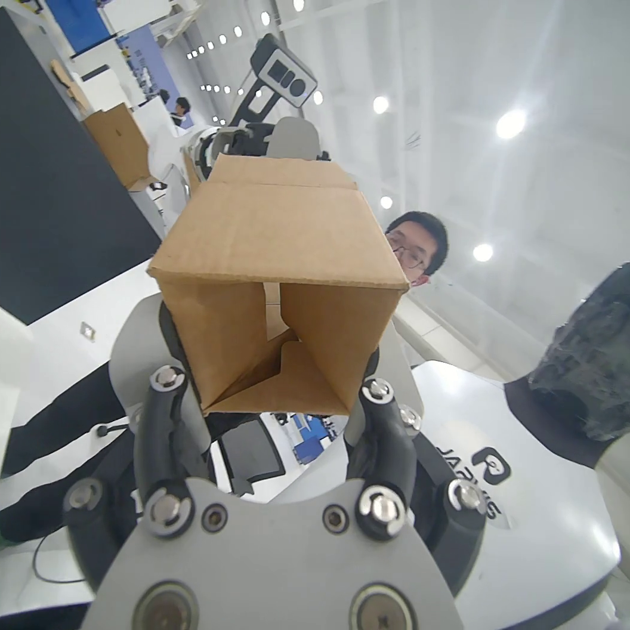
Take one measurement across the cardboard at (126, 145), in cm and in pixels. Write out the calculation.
True span: about 12.8 cm
Edges: (107, 158), (143, 135)
Span in the image = sqrt((143 - 107)^2 + (158 - 135)^2) = 43 px
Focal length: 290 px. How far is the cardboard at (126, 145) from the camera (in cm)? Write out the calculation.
Depth = focal length * true span / span in the image = 290 * 12.8 / 43 = 86.3 cm
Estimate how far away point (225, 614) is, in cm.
4.5
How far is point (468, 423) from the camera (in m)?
0.294
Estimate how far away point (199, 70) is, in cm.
617.9
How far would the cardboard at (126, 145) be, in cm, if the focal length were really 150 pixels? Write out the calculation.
Depth = focal length * true span / span in the image = 150 * 12.8 / 43 = 44.7 cm
